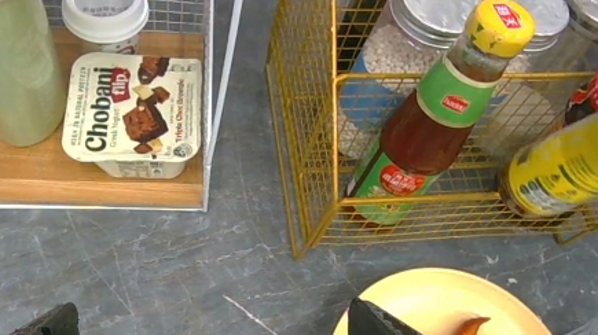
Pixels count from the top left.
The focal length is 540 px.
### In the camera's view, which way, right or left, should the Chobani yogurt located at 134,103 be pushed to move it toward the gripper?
Right.

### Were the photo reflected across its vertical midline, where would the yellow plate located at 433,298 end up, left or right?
Left.

